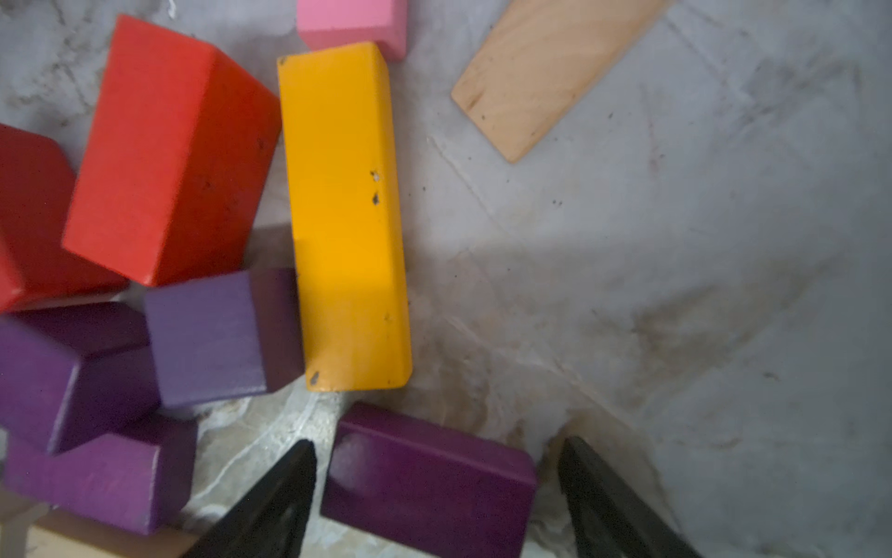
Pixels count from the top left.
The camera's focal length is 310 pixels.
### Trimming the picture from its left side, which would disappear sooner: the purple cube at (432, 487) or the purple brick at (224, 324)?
the purple brick

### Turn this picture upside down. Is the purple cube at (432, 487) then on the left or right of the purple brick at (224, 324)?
left

